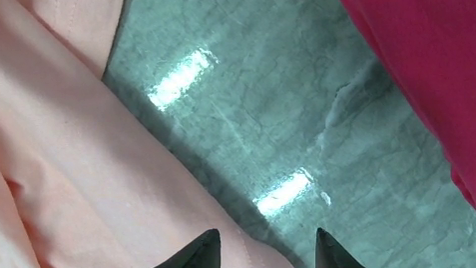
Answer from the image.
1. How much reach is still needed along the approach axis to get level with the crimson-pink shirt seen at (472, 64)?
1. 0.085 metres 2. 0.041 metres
2.
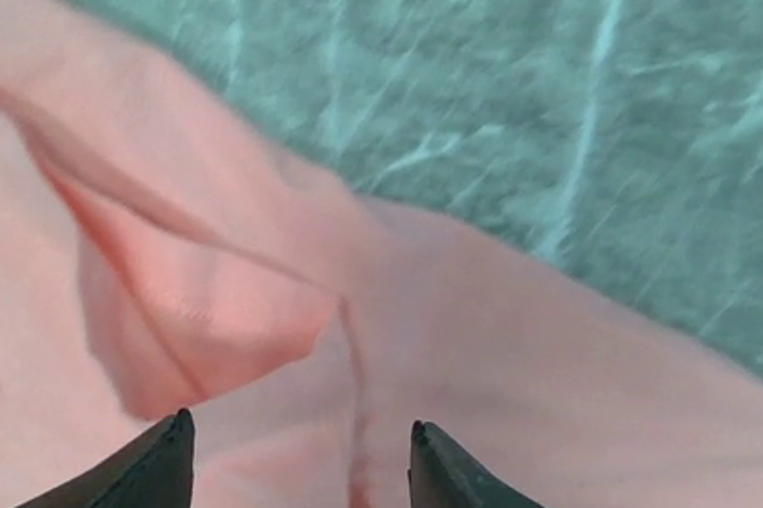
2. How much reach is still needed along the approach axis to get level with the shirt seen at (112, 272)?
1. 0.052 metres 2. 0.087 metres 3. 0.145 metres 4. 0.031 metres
2.
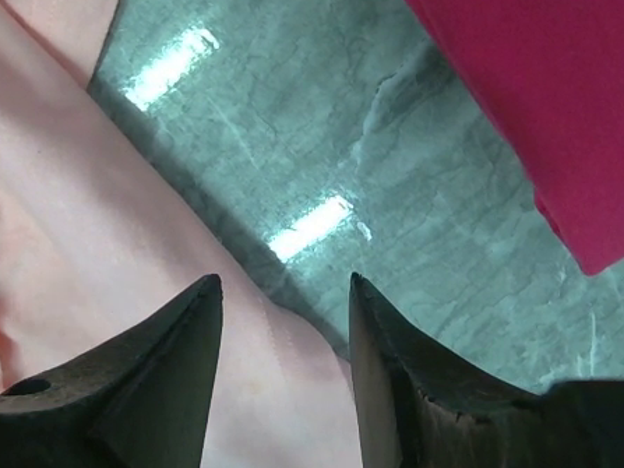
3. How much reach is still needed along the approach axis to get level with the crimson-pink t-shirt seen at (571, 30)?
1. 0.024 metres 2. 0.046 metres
2.
